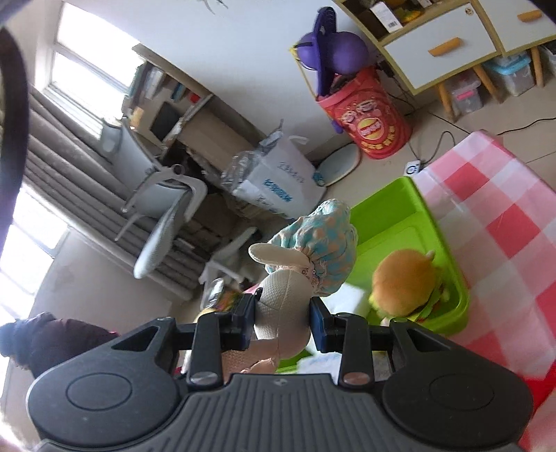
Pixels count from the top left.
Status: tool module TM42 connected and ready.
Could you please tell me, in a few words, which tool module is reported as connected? Tool module TM42
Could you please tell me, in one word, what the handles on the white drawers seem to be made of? Wood
Would the cream plush mouse at (283, 299) be more than 20 centimeters from the camera in this shot? (yes/no) no
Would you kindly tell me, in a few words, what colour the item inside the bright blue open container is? The container is green; the item is brown.
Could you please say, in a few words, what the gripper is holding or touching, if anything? A pale plush toy
Give me the range from the camera to pixel (94, 166). About 142.3 centimeters.
